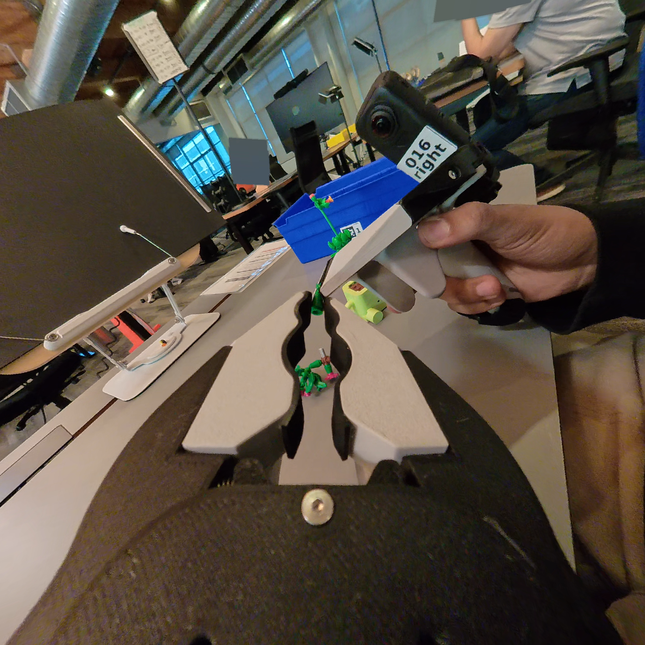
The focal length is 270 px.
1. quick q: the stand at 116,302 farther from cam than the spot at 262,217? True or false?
False
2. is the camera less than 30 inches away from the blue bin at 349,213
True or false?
True
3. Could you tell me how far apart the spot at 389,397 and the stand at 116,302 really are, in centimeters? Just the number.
46.4
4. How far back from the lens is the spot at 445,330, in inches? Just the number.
10.4
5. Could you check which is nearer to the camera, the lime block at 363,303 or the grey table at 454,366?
grey table
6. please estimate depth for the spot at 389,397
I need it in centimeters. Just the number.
7.7
